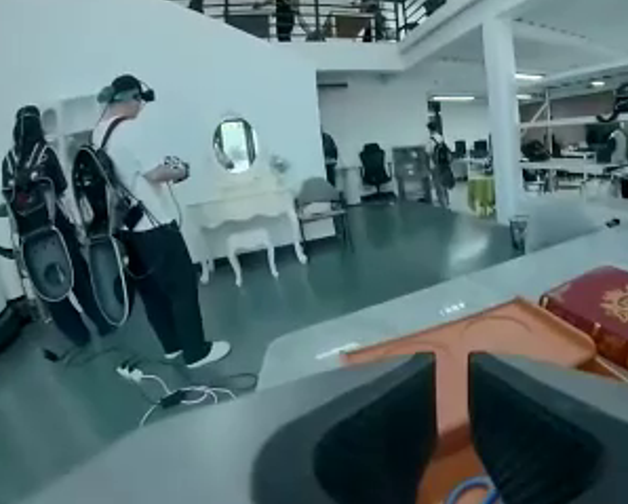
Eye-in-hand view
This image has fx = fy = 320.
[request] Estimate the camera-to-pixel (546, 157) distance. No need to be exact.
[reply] 2.7 metres, roughly.
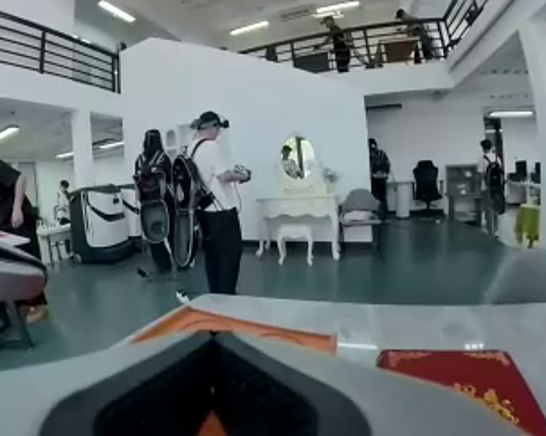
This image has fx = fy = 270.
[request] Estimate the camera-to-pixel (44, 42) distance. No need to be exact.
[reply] 2.7 metres, roughly.
